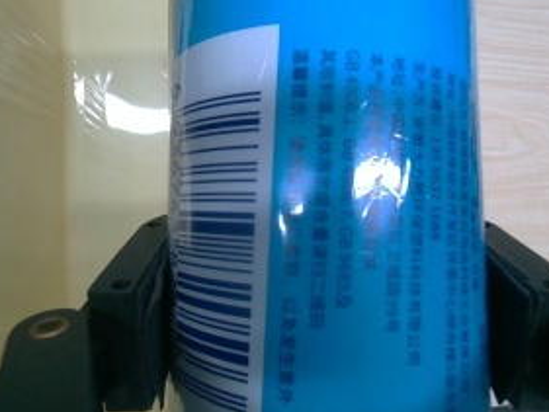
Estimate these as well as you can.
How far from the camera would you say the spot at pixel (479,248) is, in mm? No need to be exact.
About 72 mm from the camera.
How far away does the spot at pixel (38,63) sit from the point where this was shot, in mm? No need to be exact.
Somewhere near 247 mm.
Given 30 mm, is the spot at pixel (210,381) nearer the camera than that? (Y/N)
N
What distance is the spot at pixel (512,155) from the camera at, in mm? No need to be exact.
Roughly 371 mm from the viewpoint.
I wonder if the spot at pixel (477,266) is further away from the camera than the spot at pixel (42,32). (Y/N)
N
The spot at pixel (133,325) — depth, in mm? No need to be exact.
69 mm.
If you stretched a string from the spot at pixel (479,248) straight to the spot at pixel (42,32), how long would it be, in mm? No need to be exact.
I'd say 275 mm.
